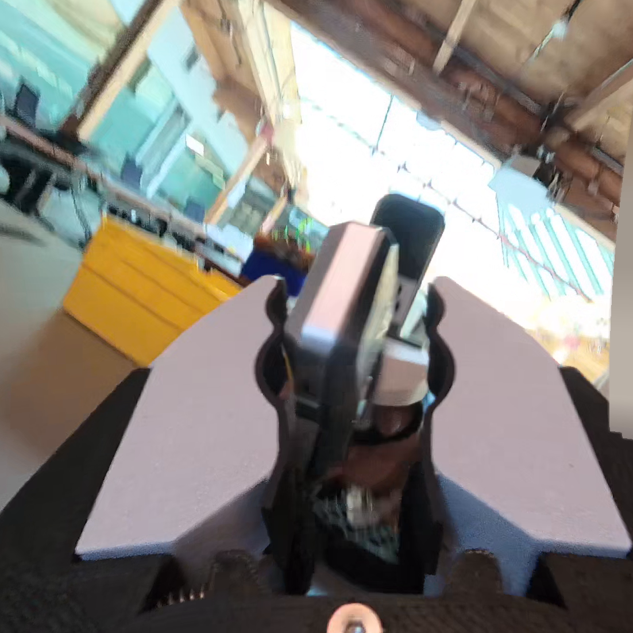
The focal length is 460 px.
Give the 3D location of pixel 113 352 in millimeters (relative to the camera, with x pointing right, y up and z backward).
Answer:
(-192, -34, -467)

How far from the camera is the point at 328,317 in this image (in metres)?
0.11

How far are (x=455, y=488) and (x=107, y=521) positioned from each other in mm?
50

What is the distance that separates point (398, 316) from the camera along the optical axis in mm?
296

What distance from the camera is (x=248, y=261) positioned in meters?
1.95

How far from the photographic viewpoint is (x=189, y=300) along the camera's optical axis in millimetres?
460

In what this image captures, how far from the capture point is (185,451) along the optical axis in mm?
78

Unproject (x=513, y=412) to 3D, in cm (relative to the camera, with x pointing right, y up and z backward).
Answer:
(3.5, -1.7, -7.9)

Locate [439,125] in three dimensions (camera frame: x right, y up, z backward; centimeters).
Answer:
(122.8, 187.3, -443.4)

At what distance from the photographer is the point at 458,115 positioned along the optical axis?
435.8 cm

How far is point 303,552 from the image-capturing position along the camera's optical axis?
197 mm

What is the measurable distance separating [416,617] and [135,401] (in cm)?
6.0

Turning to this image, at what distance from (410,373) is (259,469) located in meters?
0.11

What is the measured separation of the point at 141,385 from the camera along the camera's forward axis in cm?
9.2

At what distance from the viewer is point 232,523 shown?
0.222ft
